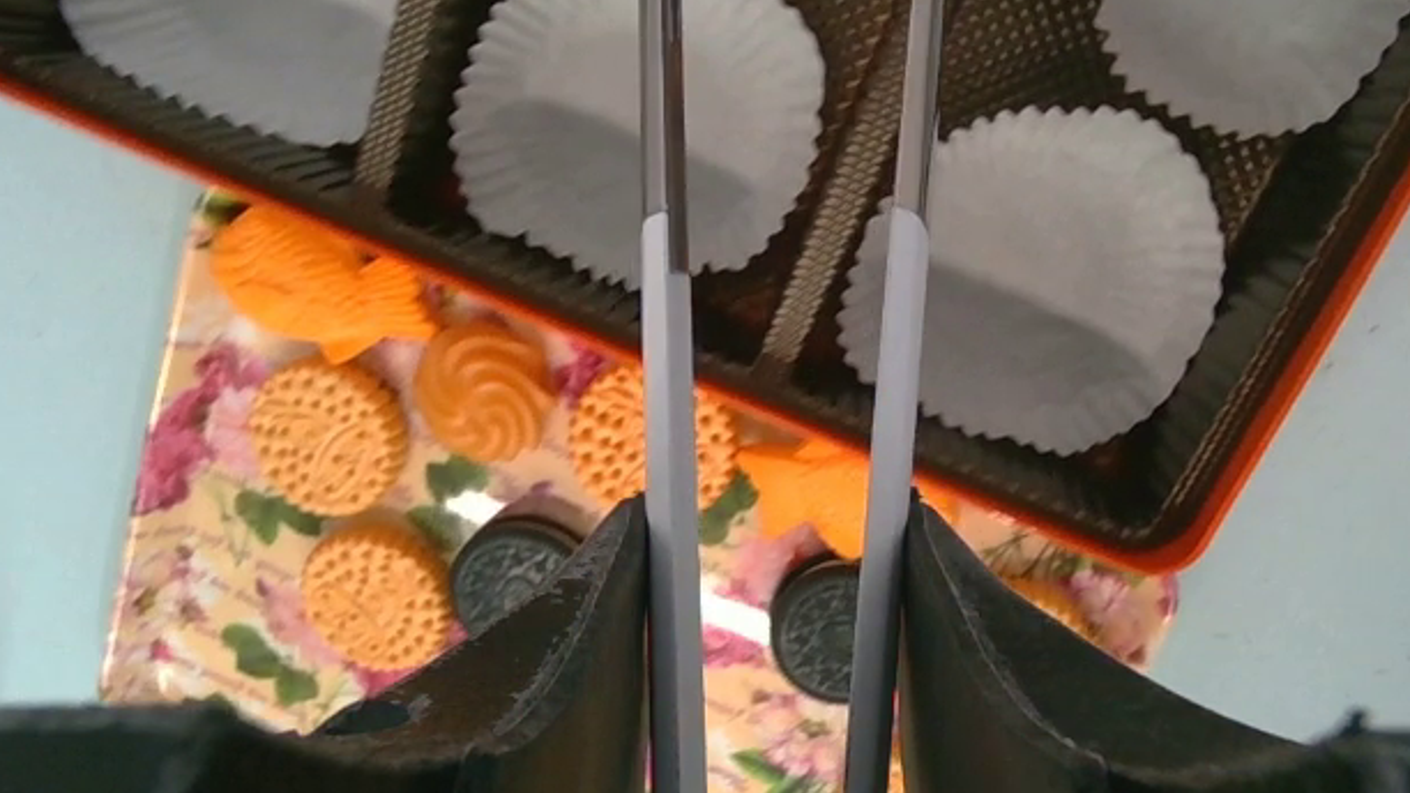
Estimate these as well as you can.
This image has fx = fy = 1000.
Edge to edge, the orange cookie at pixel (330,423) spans 4.8 centimetres.
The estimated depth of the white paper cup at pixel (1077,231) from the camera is 25.2 centimetres.
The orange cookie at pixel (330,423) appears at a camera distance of 28.6 centimetres.
